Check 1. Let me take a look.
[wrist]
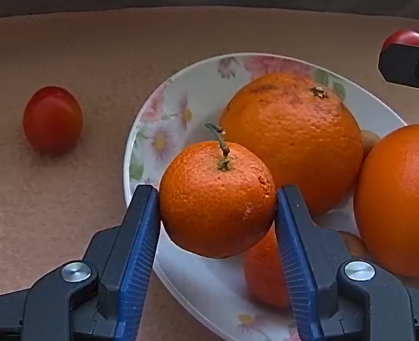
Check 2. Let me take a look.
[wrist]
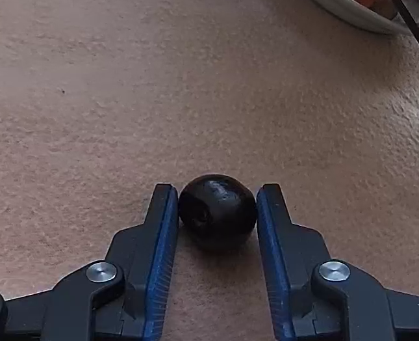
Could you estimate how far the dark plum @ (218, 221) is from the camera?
12.1cm.

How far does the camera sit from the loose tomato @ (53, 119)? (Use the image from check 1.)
17.4cm.

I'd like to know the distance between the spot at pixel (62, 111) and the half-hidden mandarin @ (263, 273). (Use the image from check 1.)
11.4cm.

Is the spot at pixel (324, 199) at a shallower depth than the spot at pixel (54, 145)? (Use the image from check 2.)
No.

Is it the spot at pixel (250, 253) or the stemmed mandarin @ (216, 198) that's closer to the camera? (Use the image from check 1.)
The stemmed mandarin @ (216, 198).

